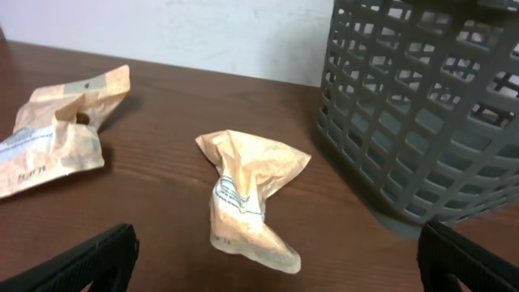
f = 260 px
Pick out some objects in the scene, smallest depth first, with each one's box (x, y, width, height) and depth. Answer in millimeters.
gray plastic basket: [317, 0, 202, 224], 216 mm
crumpled paper packet: [0, 65, 131, 133], 257 mm
crumpled paper packet: [196, 131, 115, 142], 276 mm

